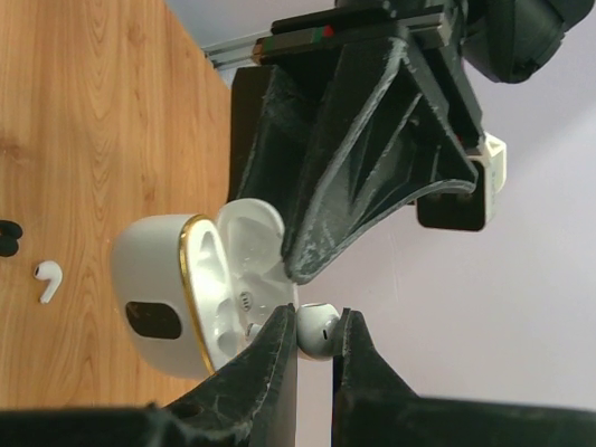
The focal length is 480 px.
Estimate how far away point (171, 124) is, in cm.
59.7
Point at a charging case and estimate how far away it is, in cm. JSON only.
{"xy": [198, 274], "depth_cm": 13.4}
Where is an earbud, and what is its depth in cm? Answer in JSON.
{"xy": [317, 315], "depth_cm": 13.2}
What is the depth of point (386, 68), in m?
0.148
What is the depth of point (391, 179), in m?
0.191
